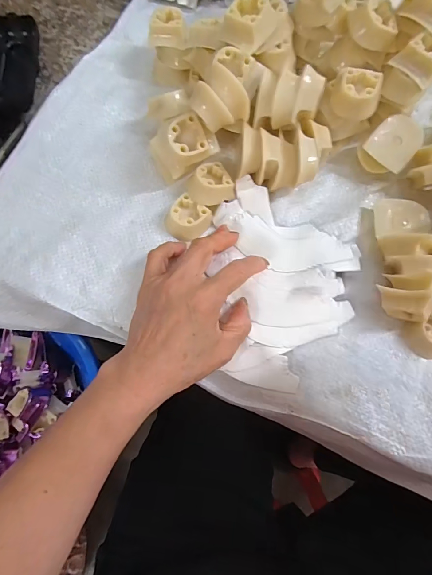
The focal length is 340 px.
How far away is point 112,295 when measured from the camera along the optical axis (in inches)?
11.28

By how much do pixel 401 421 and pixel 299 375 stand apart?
0.085 meters

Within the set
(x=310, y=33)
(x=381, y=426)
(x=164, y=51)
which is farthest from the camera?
(x=164, y=51)

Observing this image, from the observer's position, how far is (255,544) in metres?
0.355

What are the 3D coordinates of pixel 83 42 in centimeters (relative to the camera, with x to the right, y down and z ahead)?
(-14.6, -27.0, 37.1)

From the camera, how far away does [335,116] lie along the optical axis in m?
0.295

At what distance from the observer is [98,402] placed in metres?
0.229

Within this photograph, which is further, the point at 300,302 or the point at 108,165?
the point at 108,165

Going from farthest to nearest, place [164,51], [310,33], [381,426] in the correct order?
[164,51]
[310,33]
[381,426]

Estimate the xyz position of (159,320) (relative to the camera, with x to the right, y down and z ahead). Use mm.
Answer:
(-39, 23, 234)

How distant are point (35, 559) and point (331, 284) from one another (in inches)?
10.87

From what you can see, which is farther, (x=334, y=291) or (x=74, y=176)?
(x=74, y=176)

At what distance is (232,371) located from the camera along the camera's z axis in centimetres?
27.3

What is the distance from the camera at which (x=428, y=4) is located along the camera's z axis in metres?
0.267

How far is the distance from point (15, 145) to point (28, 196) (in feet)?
0.180

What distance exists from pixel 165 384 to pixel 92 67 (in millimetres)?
321

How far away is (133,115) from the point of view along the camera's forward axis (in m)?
0.336

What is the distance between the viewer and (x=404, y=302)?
0.848 ft

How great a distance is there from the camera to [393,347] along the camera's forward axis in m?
0.280

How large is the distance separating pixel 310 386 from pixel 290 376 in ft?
0.063

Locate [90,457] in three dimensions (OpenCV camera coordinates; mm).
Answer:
(-82, 111, 219)

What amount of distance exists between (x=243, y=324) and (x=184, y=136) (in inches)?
6.39

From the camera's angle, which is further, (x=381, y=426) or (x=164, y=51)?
(x=164, y=51)
